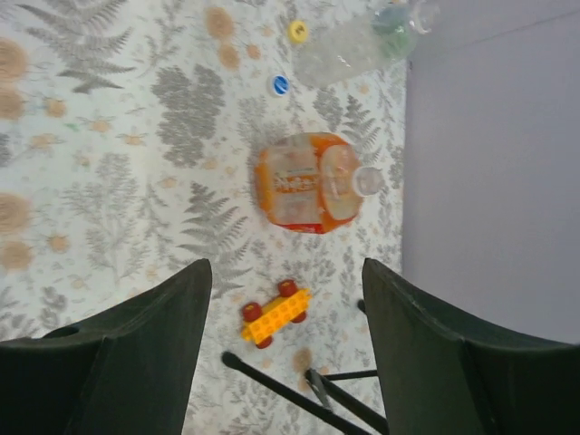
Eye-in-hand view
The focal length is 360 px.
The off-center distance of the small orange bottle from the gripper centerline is 2.5 cm right.
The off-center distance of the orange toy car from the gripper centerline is 3.3 cm left.
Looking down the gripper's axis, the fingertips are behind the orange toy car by 12.5 cm.
